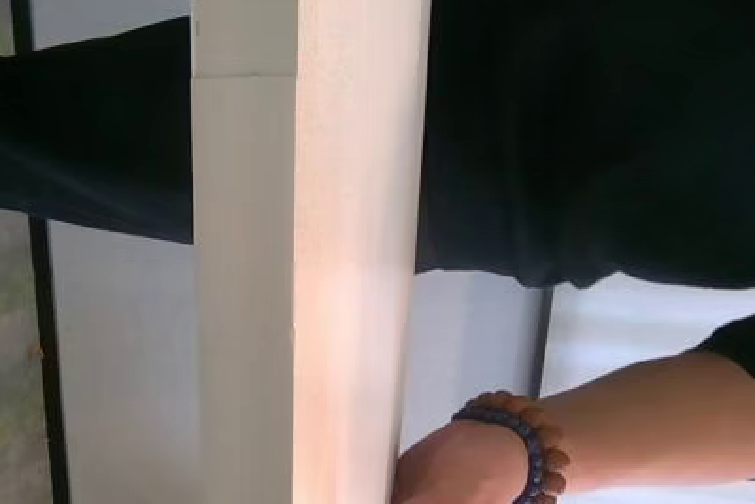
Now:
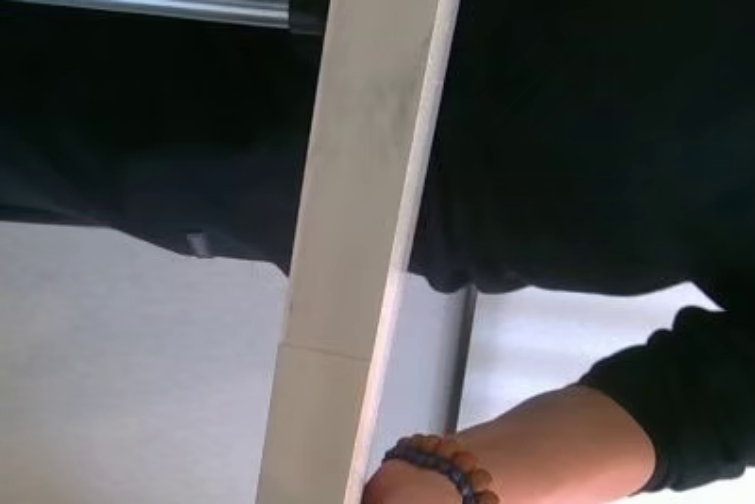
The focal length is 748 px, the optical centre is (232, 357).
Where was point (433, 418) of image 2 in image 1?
[516, 382]
